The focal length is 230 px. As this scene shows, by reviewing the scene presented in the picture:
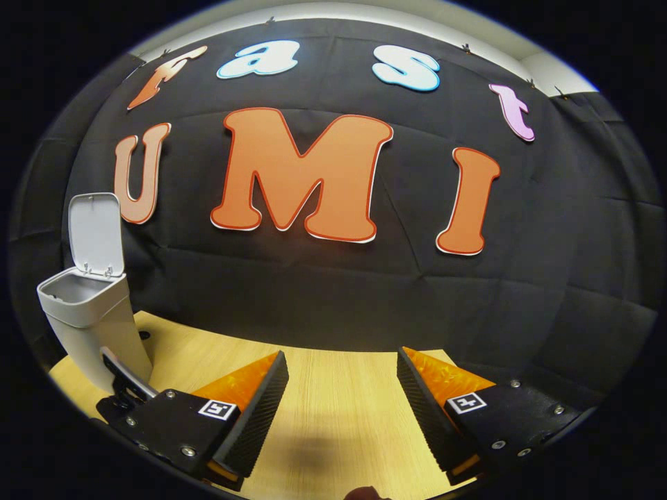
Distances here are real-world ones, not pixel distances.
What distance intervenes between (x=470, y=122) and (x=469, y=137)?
0.052m

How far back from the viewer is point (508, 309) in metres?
0.516

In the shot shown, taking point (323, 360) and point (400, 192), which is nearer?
point (400, 192)

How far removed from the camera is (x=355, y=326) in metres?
0.526

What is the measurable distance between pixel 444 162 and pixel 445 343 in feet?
1.859

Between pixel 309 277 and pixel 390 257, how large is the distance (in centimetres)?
18.1

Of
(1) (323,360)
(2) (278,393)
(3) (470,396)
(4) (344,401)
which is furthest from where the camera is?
(1) (323,360)

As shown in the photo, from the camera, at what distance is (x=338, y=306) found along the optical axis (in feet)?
1.658

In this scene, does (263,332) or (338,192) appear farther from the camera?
(263,332)

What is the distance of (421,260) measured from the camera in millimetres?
470

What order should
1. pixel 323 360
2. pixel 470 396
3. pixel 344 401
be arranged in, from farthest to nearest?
1. pixel 323 360
2. pixel 344 401
3. pixel 470 396

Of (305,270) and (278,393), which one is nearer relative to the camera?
(278,393)

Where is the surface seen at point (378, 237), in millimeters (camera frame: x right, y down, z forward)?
(93, -29, 452)

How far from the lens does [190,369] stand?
38.5 cm

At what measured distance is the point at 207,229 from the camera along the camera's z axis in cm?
44.2

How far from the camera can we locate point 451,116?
14.63 inches

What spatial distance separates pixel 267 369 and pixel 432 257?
17.59 inches

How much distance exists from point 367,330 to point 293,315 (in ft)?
0.640

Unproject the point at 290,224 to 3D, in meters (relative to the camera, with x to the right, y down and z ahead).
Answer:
(-0.086, -0.058, 0.440)

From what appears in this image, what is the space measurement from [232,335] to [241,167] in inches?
19.99

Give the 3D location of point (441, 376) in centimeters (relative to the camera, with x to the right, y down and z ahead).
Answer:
(5.8, 7.7, 9.1)

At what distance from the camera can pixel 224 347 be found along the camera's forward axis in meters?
0.512

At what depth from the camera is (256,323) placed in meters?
0.527
